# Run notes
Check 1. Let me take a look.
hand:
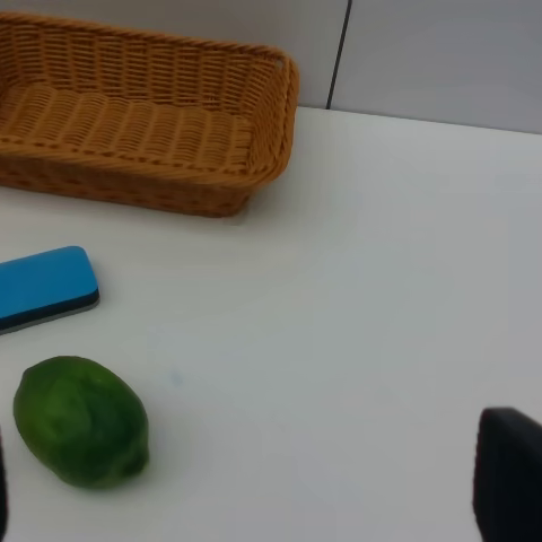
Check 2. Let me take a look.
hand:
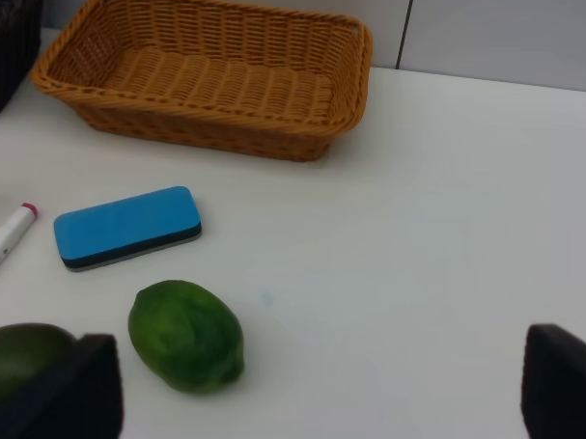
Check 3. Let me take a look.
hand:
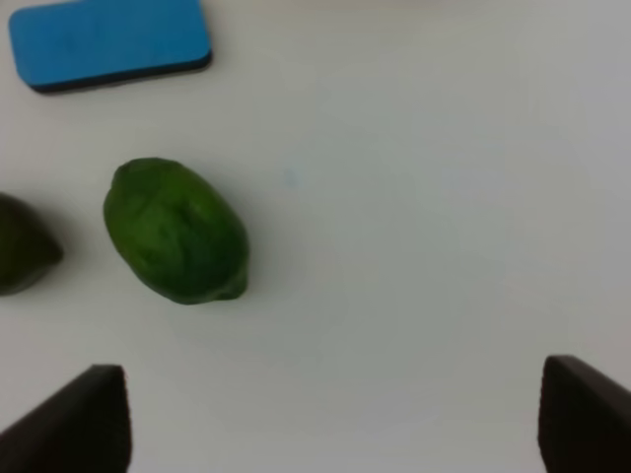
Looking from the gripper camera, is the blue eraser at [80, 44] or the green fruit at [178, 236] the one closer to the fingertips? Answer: the green fruit
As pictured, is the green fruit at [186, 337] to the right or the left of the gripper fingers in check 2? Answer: left
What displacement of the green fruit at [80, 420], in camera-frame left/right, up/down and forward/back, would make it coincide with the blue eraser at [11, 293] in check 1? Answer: left: 6.8 centimeters / up: 6.4 centimeters / forward: 10.5 centimeters
